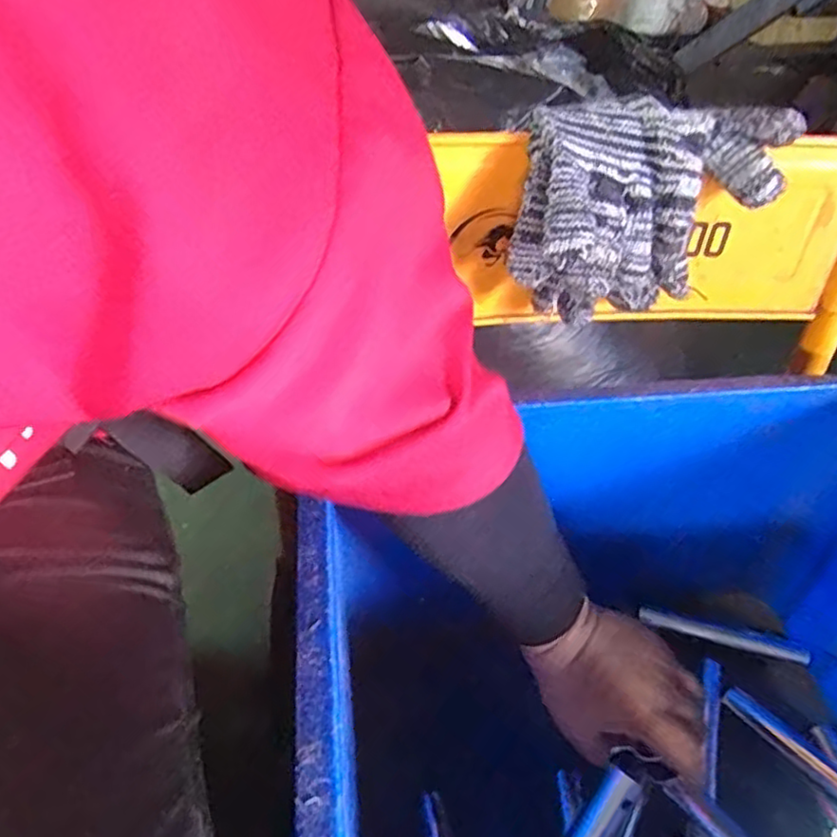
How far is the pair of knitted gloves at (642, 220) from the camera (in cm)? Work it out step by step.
Endpoints: (520, 126), (805, 126)
Physical size ≈ 17.5 cm
Apparent size = 805 − 520 = 285 px
Focal length ≈ 660 px
Distance = focal length × physical size / apparent size = 660 × 17.5 / 285 = 40.5 cm
